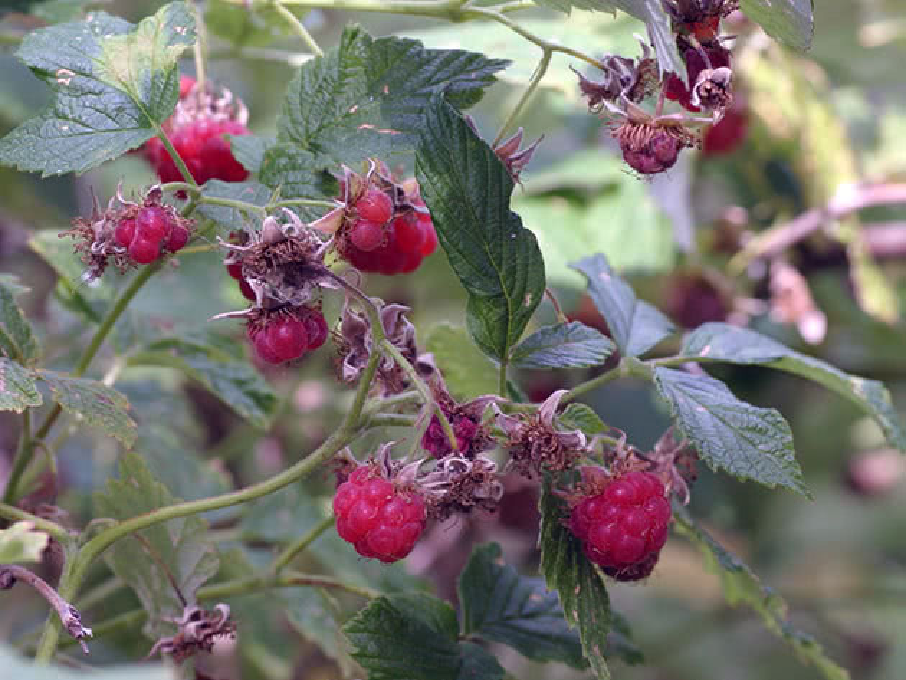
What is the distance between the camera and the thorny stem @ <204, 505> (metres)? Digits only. 0.250
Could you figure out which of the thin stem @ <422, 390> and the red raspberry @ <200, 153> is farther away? red raspberry
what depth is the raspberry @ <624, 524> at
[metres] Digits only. 0.249
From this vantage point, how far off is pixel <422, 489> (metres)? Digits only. 0.243
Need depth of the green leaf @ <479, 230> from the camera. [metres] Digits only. 0.253
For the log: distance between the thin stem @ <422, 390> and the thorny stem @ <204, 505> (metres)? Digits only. 0.038
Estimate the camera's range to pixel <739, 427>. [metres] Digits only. 0.261
